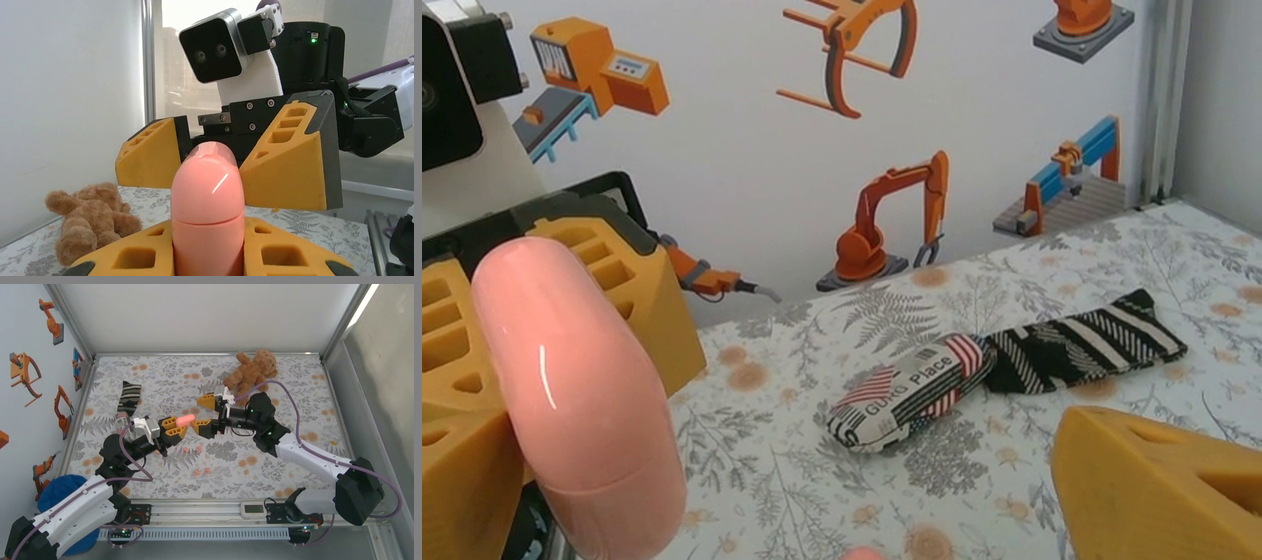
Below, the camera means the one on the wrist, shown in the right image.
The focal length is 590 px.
* **in-plane offset from the tool axis to the case @ <581, 405>:** Left 1.1 inches, up 0.6 inches
